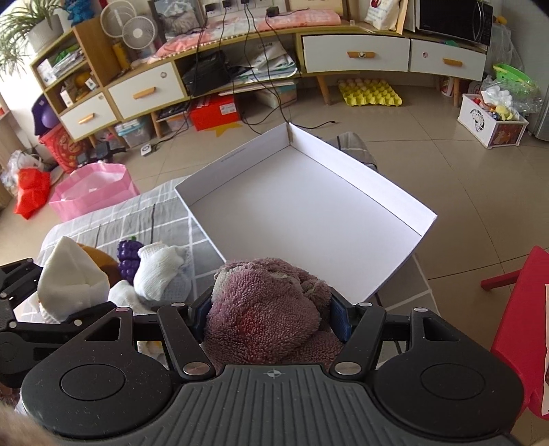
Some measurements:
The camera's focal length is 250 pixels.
### Please report the distance between the lens and the mauve fluffy cloth at pixel 265,309.
approx. 0.098 m

### What's the as-the-crow-flies distance from the brown plush toy at pixel 99,257 to the mauve fluffy cloth at pixel 265,309?
approx. 0.324 m

### At what distance from the camera does the brown plush toy at pixel 99,257 appear?
approx. 0.307 m

